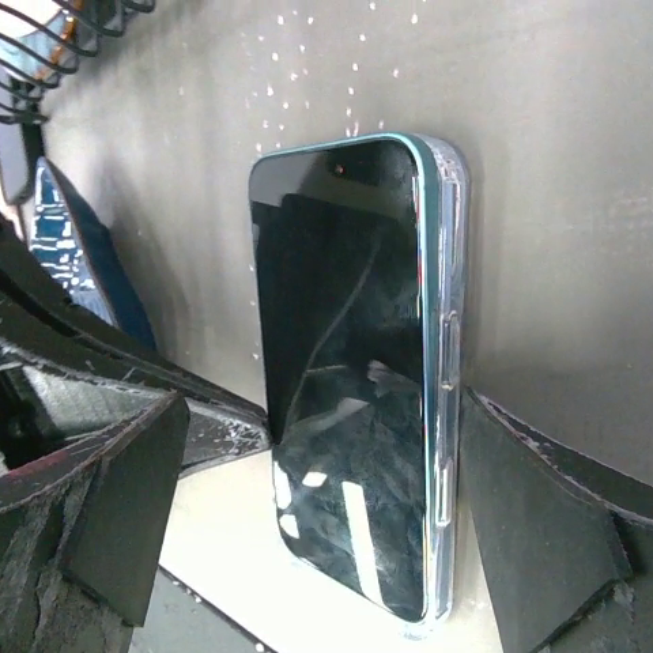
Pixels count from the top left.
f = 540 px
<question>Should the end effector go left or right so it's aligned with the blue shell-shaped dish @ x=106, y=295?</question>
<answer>I'm going with left.</answer>
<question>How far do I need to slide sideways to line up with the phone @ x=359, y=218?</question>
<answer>Something like 1.1 centimeters right.</answer>
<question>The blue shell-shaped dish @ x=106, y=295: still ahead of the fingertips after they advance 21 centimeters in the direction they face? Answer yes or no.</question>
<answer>no</answer>
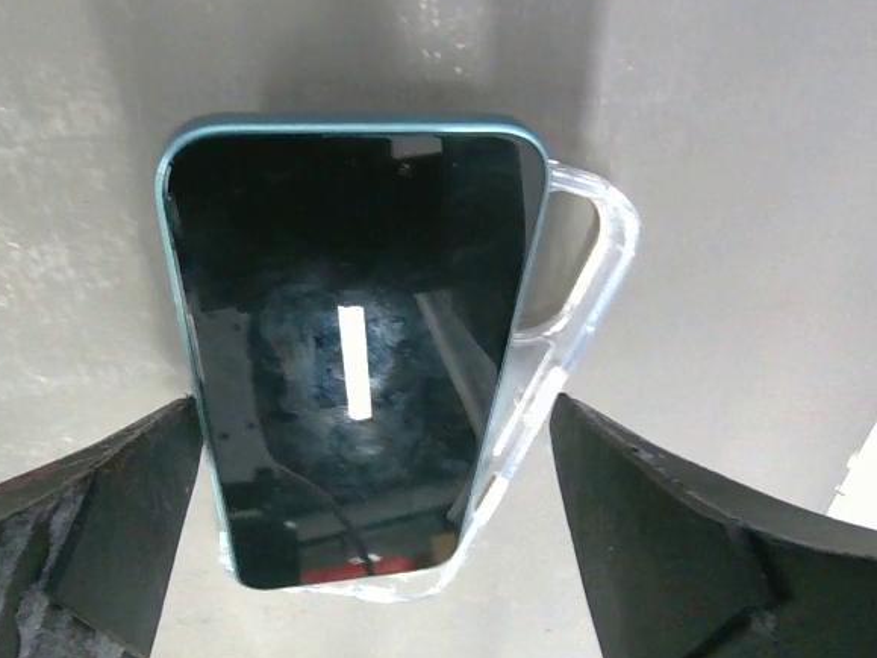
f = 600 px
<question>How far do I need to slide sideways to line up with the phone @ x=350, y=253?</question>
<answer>Something like 0.4 centimeters left.</answer>
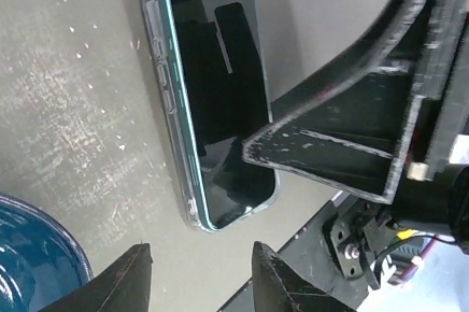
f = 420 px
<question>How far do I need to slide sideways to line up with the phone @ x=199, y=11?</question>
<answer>Something like 0.1 centimeters left.</answer>
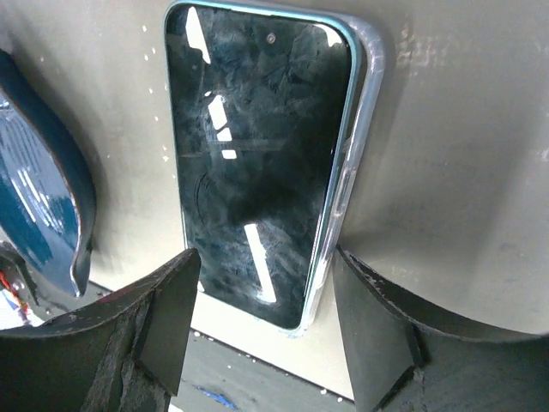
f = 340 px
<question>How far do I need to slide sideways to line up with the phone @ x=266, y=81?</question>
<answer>Something like 0.1 centimeters right.</answer>
